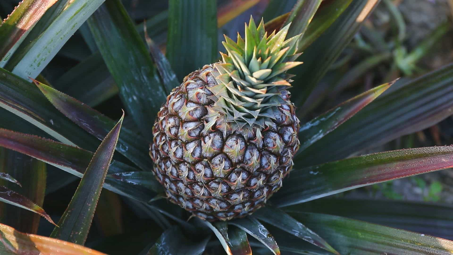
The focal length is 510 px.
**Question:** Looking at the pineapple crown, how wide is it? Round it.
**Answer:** 7 cm

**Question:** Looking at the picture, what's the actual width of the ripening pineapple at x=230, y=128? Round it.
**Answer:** 12 cm

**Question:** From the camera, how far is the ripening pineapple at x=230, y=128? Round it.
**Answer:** 44 cm

